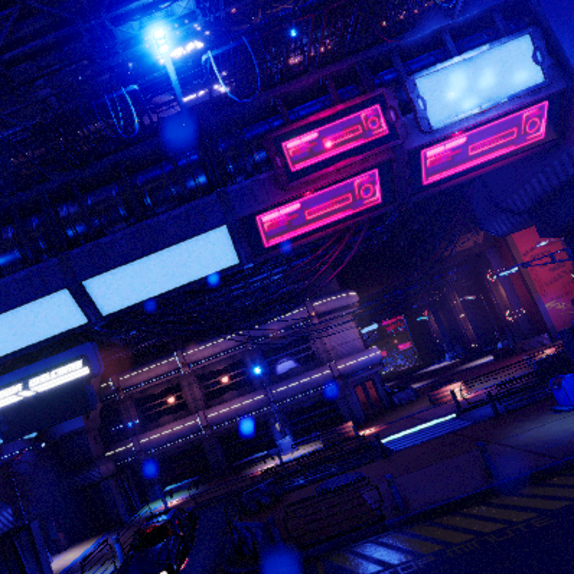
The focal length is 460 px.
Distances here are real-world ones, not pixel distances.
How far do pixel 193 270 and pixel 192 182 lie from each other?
257 centimetres

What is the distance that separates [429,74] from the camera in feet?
45.7

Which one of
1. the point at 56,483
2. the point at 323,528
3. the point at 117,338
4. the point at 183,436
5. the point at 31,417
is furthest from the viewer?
the point at 183,436

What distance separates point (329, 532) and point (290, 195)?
9.83 m

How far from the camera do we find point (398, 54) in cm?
1511

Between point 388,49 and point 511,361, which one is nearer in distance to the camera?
point 388,49

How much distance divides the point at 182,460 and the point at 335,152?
84.3 ft

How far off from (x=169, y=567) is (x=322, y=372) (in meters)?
20.2

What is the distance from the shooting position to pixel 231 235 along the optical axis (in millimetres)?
13672

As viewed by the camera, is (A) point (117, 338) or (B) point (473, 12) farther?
(A) point (117, 338)

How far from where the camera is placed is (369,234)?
27.0 meters

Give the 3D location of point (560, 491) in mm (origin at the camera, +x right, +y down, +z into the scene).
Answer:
(6488, 4983, 11539)

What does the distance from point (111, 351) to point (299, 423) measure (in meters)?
14.0

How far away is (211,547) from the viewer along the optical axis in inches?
625

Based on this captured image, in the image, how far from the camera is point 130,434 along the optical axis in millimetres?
31109

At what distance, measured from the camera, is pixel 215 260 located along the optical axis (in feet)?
45.8

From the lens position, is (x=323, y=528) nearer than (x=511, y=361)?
Yes

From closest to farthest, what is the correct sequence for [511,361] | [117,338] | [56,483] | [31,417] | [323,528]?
[31,417], [323,528], [117,338], [56,483], [511,361]

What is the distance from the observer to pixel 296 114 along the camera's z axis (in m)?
14.4

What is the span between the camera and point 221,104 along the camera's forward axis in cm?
1377

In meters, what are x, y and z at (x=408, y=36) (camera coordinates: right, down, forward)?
(3.27, -6.91, 14.54)

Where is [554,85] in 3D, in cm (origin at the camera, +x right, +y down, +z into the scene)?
(716, -536, 1452)

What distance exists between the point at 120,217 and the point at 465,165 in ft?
33.8
